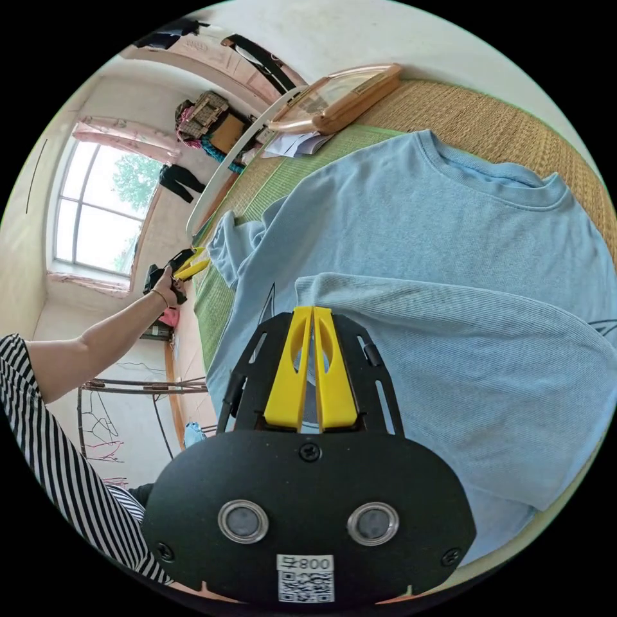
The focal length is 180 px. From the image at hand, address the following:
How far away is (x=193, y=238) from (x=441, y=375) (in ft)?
3.631

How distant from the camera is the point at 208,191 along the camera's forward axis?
27.11 inches

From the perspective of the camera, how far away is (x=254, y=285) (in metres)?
0.390

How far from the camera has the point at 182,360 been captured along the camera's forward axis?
8.987 feet

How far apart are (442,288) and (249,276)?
36.3 cm

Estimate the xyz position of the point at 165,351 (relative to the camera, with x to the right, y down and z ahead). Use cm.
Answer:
(-326.4, 82.8, 324.8)

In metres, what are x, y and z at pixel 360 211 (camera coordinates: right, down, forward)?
(0.083, -0.169, 0.264)

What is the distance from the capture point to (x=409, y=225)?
0.698 ft

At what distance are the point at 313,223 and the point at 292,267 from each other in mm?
94

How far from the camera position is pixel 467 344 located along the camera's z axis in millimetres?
154

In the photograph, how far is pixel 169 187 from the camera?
1.800 metres

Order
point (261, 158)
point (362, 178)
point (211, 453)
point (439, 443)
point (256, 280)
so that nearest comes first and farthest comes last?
point (211, 453)
point (439, 443)
point (362, 178)
point (256, 280)
point (261, 158)

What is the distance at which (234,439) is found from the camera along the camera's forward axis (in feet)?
0.151

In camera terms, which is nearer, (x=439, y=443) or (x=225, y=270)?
(x=439, y=443)

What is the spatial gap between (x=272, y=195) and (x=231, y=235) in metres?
0.179

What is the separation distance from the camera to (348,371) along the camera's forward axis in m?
0.076

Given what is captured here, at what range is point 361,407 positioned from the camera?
0.206 feet

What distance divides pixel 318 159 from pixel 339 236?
0.270 meters

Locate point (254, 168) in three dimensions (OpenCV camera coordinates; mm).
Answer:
(-230, -599, 582)

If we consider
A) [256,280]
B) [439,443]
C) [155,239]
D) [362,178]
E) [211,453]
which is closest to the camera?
[211,453]

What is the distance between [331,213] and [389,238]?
128 mm

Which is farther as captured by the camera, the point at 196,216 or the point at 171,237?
the point at 171,237

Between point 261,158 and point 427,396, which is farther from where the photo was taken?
point 261,158
